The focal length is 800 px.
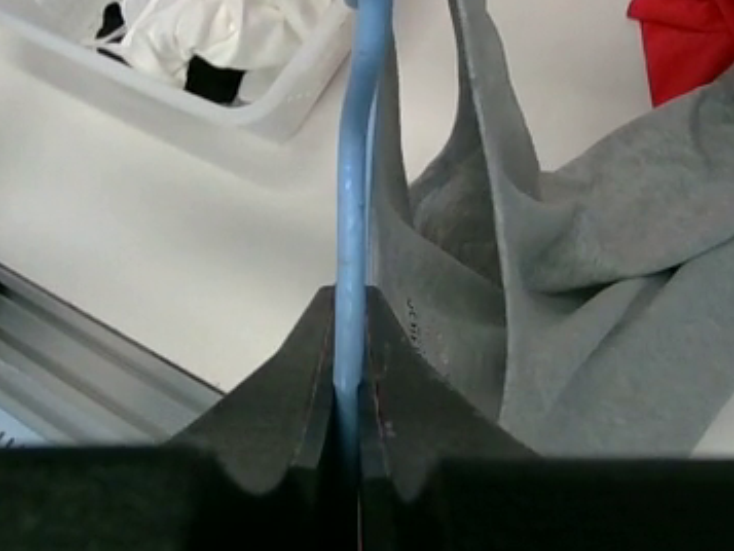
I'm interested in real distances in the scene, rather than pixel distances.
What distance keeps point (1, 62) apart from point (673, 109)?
0.62 metres

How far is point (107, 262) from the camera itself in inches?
25.47

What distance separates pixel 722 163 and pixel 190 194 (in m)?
0.40

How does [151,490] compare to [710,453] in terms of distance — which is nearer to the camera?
[151,490]

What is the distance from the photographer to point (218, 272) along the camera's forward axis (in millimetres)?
620

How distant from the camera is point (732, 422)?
1.642 feet

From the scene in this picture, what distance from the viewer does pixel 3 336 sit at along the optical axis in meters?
0.64

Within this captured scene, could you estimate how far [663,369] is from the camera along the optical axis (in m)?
0.49

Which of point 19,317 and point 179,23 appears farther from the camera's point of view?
point 19,317

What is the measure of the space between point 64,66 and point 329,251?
1.122ft

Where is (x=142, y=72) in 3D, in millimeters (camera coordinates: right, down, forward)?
(-170, -153, 593)

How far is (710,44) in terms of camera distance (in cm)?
58.0

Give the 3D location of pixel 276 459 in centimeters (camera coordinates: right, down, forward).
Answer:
(-0.8, 1.6, 7.3)

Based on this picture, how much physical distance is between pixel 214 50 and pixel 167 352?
0.23 metres

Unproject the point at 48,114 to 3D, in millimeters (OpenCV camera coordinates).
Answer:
(-294, -148, 721)

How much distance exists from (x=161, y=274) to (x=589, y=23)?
1.290 feet

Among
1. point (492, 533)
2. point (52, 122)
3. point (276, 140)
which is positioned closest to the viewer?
point (492, 533)

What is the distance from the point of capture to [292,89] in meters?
0.56

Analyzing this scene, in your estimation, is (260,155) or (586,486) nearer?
(586,486)

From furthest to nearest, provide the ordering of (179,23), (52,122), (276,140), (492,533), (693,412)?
(52,122) > (276,140) > (179,23) > (693,412) > (492,533)

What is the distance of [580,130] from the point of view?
1.948 ft

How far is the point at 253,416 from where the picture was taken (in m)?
0.09

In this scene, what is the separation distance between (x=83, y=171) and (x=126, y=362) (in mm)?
186
